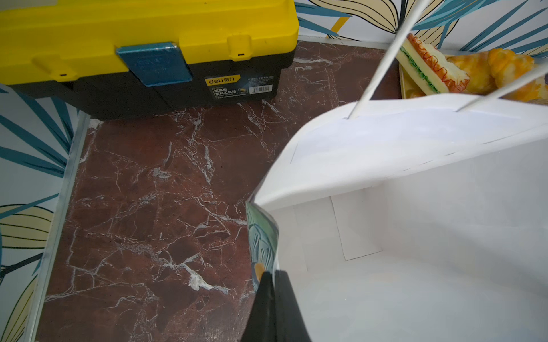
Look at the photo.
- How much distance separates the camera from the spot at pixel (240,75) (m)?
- Approximately 0.295 m
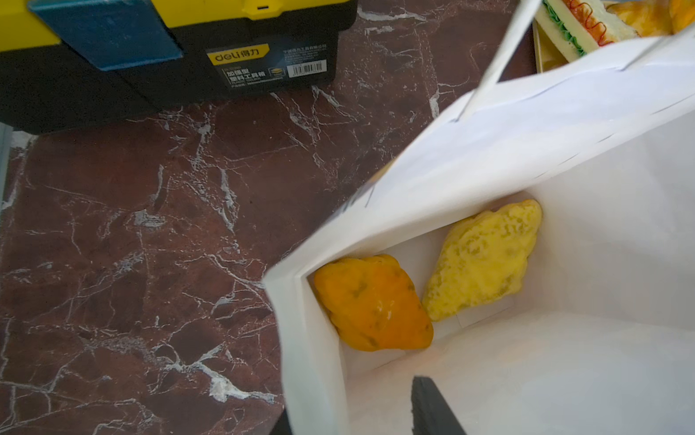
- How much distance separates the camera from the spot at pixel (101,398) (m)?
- Approximately 0.306 m
